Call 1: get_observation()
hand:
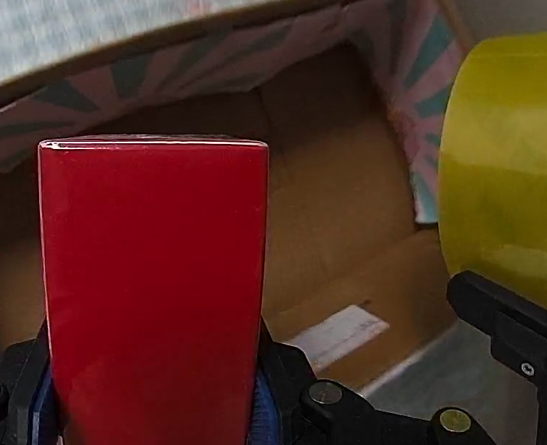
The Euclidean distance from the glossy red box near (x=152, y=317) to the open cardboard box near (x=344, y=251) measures 8.9 in.
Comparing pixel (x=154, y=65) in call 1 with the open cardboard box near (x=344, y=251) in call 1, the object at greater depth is the open cardboard box near (x=344, y=251) in call 1.
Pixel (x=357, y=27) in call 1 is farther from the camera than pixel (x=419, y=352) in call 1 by 2.4 in.
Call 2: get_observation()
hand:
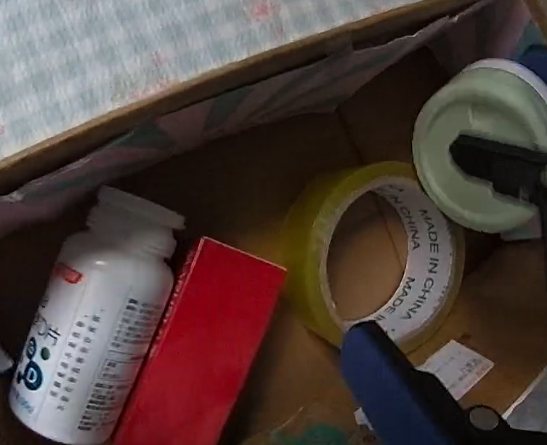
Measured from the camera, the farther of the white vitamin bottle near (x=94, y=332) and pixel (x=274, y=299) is pixel (x=274, y=299).
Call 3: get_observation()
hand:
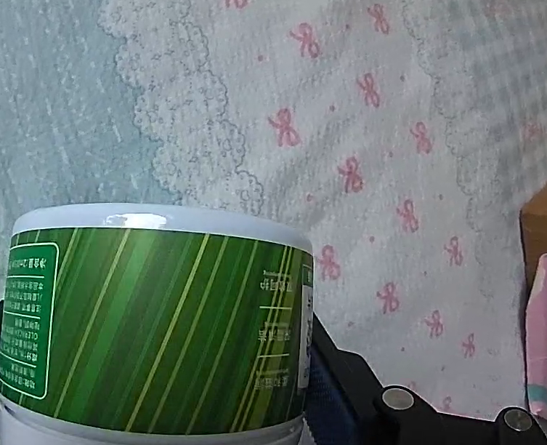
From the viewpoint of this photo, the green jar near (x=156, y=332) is 2.8 in away.
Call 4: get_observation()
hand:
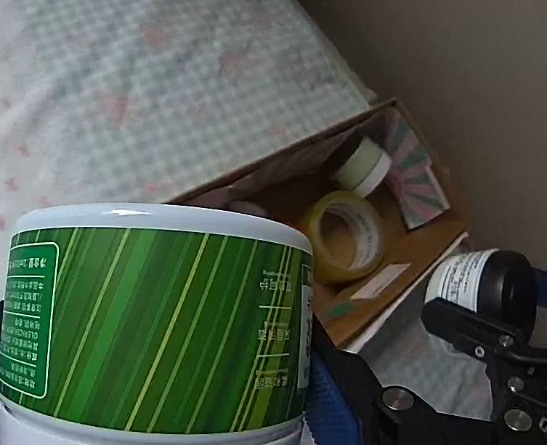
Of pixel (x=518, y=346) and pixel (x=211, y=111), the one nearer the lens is pixel (x=518, y=346).
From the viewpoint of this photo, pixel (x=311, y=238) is 18.1 in away.
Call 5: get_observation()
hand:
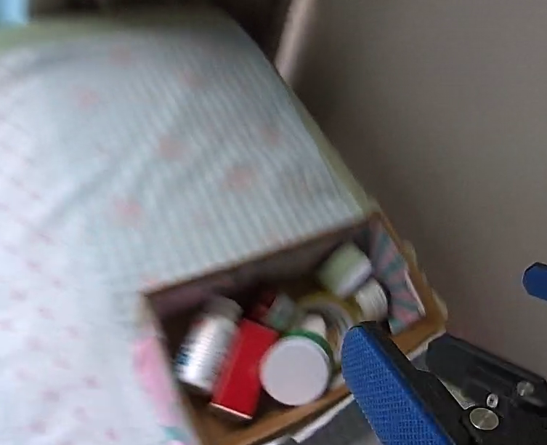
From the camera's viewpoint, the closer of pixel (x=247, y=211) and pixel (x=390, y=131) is pixel (x=247, y=211).
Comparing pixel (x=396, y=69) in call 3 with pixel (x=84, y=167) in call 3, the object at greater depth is pixel (x=396, y=69) in call 3.
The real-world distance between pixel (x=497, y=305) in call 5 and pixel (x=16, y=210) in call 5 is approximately 30.5 in.
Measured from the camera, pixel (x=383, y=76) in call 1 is 11.2 in away.
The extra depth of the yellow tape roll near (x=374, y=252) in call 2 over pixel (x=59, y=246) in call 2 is 2.6 in.
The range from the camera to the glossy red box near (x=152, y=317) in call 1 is 3.1 in.
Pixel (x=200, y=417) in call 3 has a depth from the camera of 2.8 in.
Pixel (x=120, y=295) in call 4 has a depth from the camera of 2.7 in.
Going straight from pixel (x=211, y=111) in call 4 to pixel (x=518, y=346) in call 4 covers 16.5 in.
